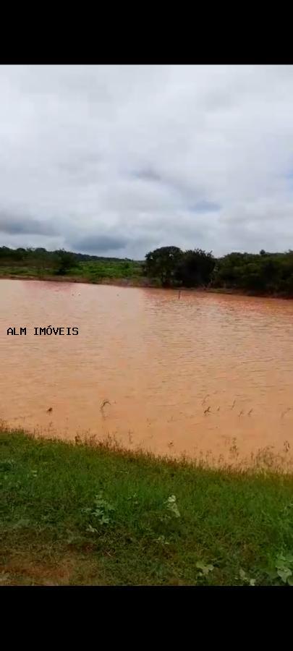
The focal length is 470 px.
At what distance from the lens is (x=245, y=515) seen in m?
2.69

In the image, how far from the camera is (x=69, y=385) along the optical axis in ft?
24.4

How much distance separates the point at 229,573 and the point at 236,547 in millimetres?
253

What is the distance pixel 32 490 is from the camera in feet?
9.16

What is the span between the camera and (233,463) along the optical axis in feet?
15.0

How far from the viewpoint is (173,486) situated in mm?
3148

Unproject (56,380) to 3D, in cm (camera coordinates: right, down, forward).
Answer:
(-151, 92, 786)

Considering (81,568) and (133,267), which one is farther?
(133,267)

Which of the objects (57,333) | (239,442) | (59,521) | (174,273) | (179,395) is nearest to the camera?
(59,521)

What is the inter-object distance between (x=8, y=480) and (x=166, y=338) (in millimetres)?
10220

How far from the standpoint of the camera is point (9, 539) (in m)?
2.26

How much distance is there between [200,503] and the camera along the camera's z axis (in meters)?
2.79

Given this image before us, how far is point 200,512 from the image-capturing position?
2.64 meters

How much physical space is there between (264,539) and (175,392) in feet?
16.8

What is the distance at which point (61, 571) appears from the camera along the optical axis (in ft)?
6.75

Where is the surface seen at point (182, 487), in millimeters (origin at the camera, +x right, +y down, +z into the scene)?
(242, 1085, 3127)

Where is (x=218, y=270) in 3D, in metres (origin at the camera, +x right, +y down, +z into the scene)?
(4.36, -3.32, 28.47)

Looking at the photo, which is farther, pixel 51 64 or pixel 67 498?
pixel 67 498

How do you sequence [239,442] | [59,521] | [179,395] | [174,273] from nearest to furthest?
[59,521] < [239,442] < [179,395] < [174,273]

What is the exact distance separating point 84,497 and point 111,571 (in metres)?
0.74

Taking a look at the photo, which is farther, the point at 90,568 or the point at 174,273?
the point at 174,273

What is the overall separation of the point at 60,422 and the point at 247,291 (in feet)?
76.9

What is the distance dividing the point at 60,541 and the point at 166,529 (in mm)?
532
